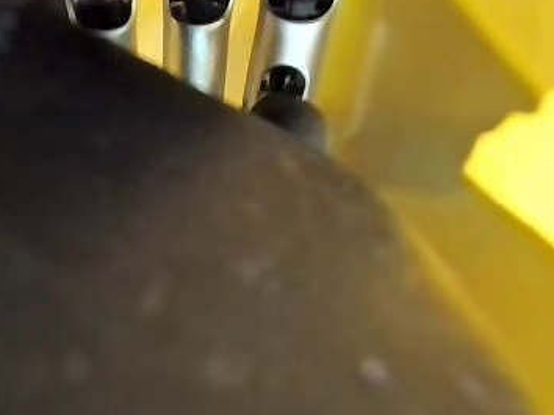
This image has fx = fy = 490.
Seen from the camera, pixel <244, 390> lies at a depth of 49 millimetres.
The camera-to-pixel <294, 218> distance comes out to 65 millimetres.
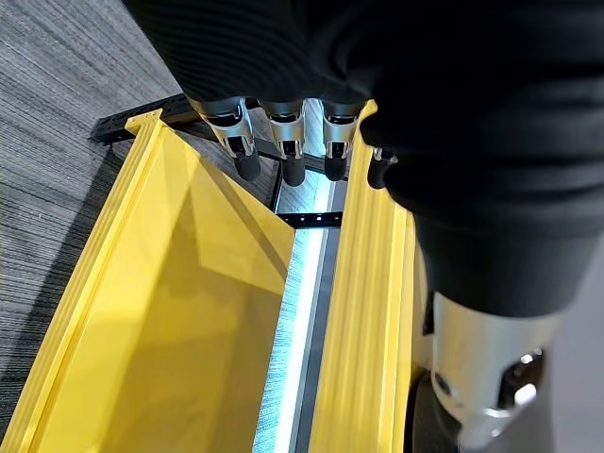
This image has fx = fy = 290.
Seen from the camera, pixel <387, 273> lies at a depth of 170 millimetres.
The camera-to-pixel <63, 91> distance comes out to 426 millimetres.
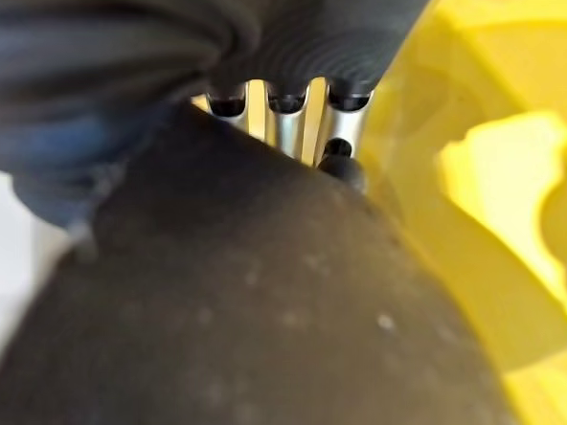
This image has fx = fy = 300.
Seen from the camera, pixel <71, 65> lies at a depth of 42 millimetres.
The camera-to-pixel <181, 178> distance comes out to 59 millimetres.
